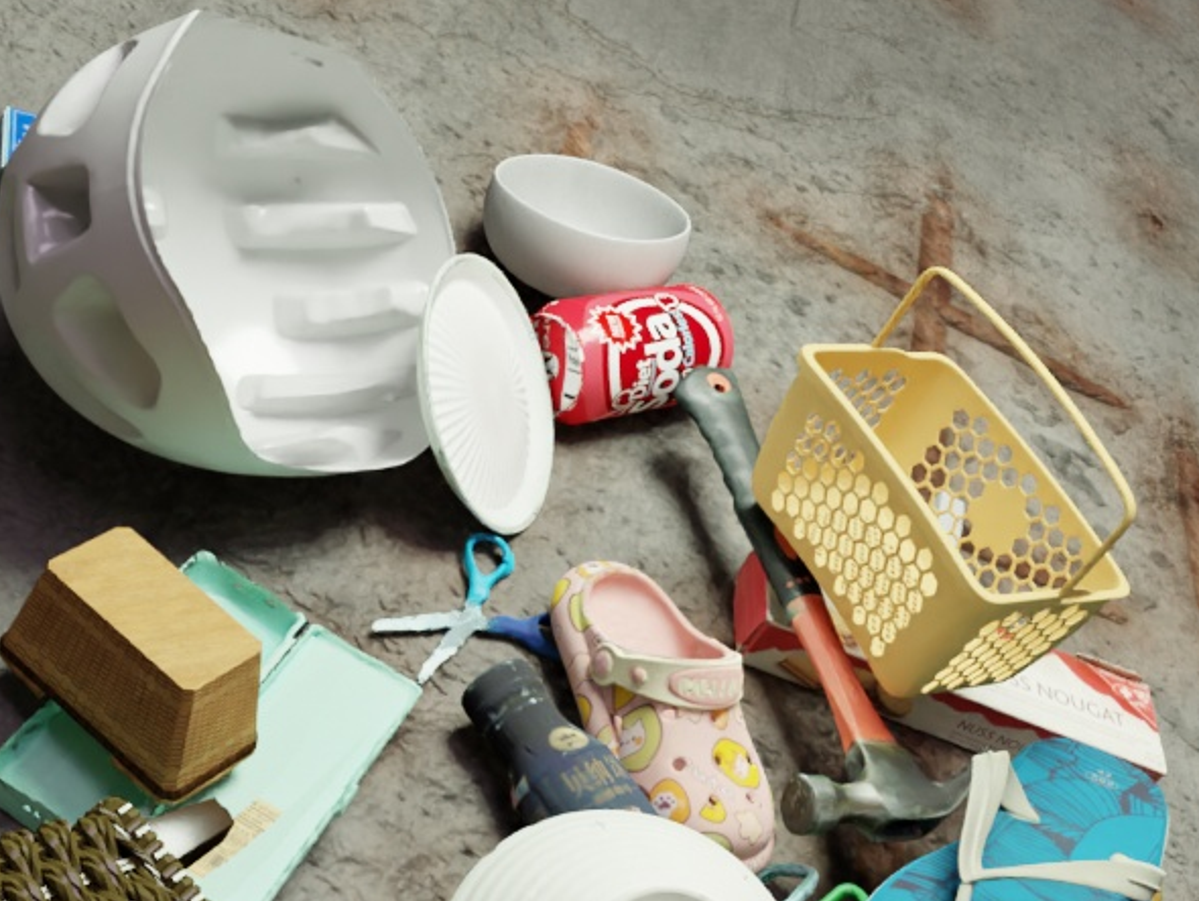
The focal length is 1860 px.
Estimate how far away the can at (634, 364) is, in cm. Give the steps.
Endpoints: (546, 370), (733, 331)
Physical size ≈ 11.8 cm
Apparent size = √((733 - 546)² + (370 - 331)²) = 191 px
Depth = focal length × physical size / apparent size = 1860 × 11.8 / 191 = 114.9 cm
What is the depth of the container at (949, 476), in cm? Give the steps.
Endpoints: (811, 343), (1027, 667)
Physical size ≈ 20.6 cm
Apparent size = √((1027 - 811)² + (667 - 343)²) = 389 px
Depth = focal length × physical size / apparent size = 1860 × 20.6 / 389 = 98.5 cm
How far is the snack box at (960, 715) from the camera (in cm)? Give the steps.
Endpoints: (733, 614), (1163, 746)
Physical size ≈ 26.5 cm
Apparent size = √((1163 - 733)² + (746 - 614)²) = 450 px
Depth = focal length × physical size / apparent size = 1860 × 26.5 / 450 = 109.5 cm
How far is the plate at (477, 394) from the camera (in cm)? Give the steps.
Endpoints: (458, 253), (511, 535)
Physical size ≈ 16.0 cm
Apparent size = √((511 - 458)² + (535 - 253)²) = 287 px
Depth = focal length × physical size / apparent size = 1860 × 16.0 / 287 = 103.7 cm
